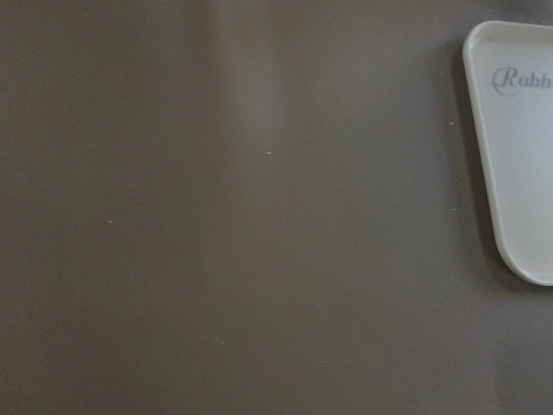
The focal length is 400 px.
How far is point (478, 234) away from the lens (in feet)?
1.01

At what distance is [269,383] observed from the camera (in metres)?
0.26

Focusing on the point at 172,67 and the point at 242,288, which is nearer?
the point at 242,288

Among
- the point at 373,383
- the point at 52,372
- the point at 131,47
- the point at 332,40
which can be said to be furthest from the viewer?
the point at 332,40

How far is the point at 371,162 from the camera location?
307mm

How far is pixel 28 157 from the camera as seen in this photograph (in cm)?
26.6

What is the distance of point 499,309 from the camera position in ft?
0.98

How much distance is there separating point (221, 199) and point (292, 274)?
2.84 inches

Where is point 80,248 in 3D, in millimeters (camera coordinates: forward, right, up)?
(260, -127, -25)

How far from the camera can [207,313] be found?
0.868 ft

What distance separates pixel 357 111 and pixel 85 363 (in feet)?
0.84

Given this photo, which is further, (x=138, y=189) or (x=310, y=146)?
(x=310, y=146)

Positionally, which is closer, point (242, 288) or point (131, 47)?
point (242, 288)

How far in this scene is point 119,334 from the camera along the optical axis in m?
0.25

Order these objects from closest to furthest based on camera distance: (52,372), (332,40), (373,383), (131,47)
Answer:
1. (52,372)
2. (373,383)
3. (131,47)
4. (332,40)

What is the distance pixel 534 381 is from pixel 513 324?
0.04 meters

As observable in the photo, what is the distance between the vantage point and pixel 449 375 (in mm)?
283

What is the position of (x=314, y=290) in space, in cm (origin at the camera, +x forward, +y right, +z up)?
(27.9, 2.6, -5.6)

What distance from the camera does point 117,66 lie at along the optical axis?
0.947 ft

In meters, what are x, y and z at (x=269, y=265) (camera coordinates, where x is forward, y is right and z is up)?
(0.277, -0.005, -0.039)

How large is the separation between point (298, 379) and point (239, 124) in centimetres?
18.2

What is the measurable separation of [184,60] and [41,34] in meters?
0.10

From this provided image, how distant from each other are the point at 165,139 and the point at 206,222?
6.6 centimetres
